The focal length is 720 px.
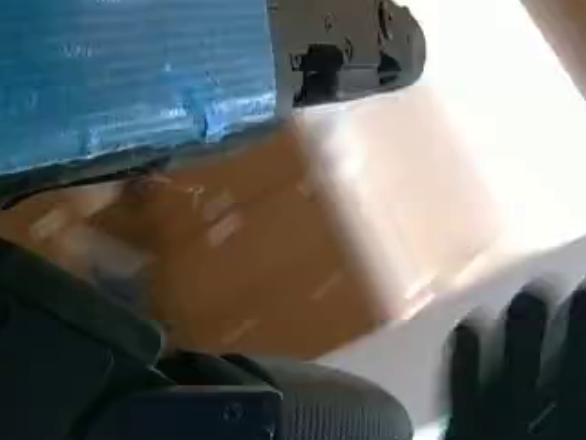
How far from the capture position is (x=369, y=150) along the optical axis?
2006mm

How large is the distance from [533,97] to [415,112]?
31.2cm

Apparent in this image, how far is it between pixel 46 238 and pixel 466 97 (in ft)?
3.783

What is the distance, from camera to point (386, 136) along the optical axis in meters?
2.005

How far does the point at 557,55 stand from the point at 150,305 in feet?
4.017

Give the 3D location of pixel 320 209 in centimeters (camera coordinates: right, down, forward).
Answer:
(7.2, -2.7, 189.8)

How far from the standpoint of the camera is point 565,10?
5.690 feet

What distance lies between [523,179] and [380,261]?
0.425 metres

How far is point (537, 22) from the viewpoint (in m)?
1.782

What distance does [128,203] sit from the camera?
2018 millimetres

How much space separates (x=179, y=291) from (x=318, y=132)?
584 millimetres

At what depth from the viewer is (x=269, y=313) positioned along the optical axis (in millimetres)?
1856

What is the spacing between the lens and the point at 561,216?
5.883ft

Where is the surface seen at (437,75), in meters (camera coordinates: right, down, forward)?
(0.399, -0.396, 2.010)

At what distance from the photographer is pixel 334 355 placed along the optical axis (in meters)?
1.009

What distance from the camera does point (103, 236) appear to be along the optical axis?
1.898m

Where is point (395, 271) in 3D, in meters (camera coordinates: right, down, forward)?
(0.262, 0.133, 1.836)
